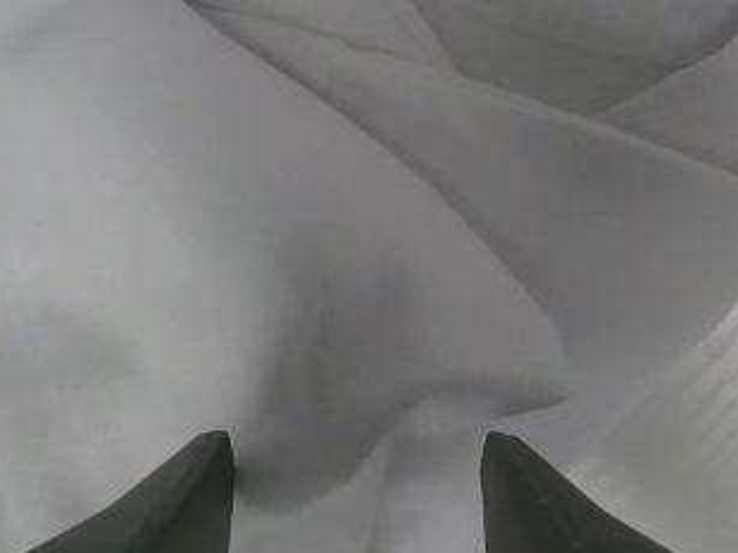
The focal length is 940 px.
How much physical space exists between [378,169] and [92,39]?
0.062 meters

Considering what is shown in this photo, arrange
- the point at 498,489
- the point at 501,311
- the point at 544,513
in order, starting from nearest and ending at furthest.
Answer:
the point at 544,513, the point at 498,489, the point at 501,311

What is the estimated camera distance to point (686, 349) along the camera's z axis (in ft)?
0.586

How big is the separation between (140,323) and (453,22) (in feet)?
0.278

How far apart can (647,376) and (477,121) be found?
2.30 inches

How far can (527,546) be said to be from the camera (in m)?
0.111

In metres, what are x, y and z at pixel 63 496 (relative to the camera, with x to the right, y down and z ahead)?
(-0.065, 0.047, 0.196)

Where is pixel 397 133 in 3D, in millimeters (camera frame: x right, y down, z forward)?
(6, -27, 177)

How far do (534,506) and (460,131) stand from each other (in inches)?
3.31

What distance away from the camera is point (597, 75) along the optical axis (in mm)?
180

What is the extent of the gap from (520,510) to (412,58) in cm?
9.5

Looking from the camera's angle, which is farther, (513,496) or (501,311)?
(501,311)

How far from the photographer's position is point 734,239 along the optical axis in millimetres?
173

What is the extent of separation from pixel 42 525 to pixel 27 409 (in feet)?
0.083

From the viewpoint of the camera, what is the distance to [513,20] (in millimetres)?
181

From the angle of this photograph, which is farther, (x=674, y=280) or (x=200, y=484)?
(x=674, y=280)

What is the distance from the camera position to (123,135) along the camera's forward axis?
184mm

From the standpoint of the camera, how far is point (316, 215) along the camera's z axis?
0.575 ft

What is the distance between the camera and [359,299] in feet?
0.575

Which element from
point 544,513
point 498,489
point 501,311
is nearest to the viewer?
point 544,513

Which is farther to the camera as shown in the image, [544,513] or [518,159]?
[518,159]

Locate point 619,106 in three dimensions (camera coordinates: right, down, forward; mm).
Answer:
(46, -31, 175)

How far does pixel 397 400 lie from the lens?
17.5 centimetres
